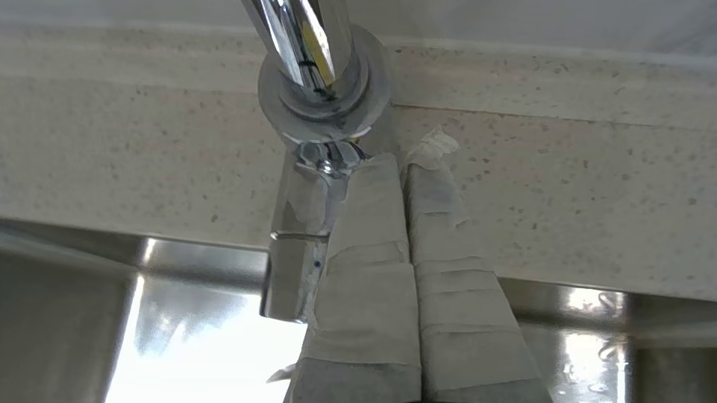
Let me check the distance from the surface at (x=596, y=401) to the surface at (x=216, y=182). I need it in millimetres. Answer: The distance separating the surface at (x=596, y=401) and the surface at (x=216, y=182) is roughly 374 mm.
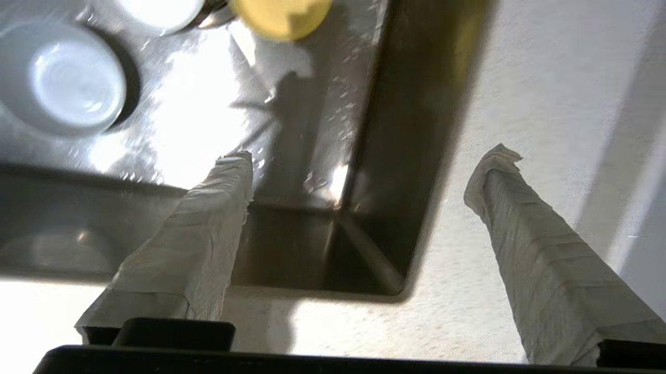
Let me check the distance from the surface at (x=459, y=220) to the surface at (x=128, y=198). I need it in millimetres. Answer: The distance separating the surface at (x=459, y=220) and the surface at (x=128, y=198) is roughly 384 mm.
